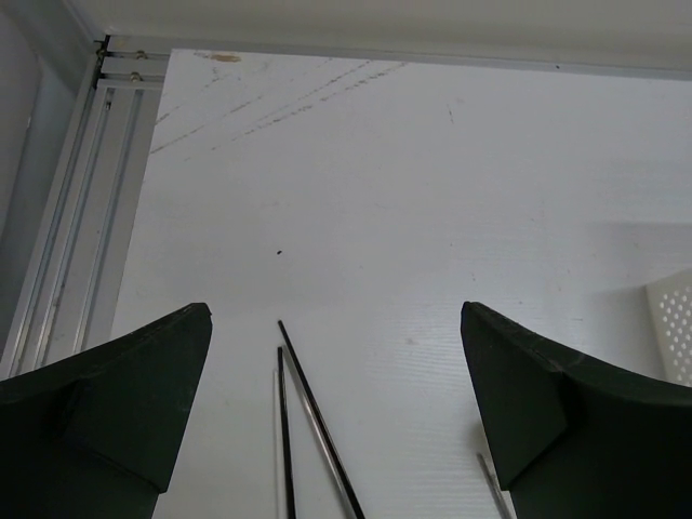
| the dark chopsticks at (314, 422)-the aluminium rail at (65, 260) closer to camera | the dark chopsticks |
| measured distance the aluminium rail at (65, 260) to the dark chopsticks at (314, 422) | 0.268 m |
| distance to the spot at pixel (174, 16) minus distance to the spot at pixel (243, 484) | 0.130 m |
